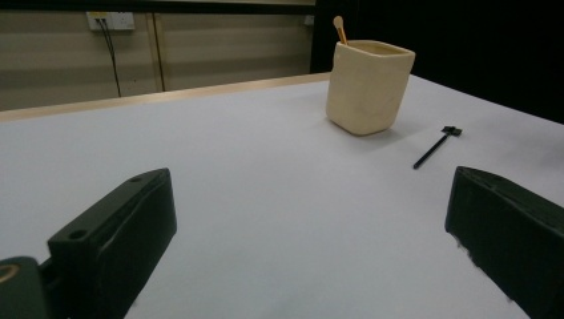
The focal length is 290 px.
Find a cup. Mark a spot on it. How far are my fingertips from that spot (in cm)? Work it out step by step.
Where the fingertips would meet: at (307, 178), depth ~ 11.4 cm
Cup: at (373, 63), depth ~ 34.1 cm
Ahead = object depth - fingertip depth = 34.1 - 11.4 = 22.7 cm
Right of the fingertips ~ 9.8 cm
Down from the fingertips ~ -12.2 cm
Straight-line distance = sqrt(ahead**2 + right**2 + down**2) = sqrt(22.7**2 + 9.8**2 + (-12.2)**2) = 27.6 cm
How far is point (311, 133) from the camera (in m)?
0.393
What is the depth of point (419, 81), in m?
0.655
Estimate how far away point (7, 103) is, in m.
1.137
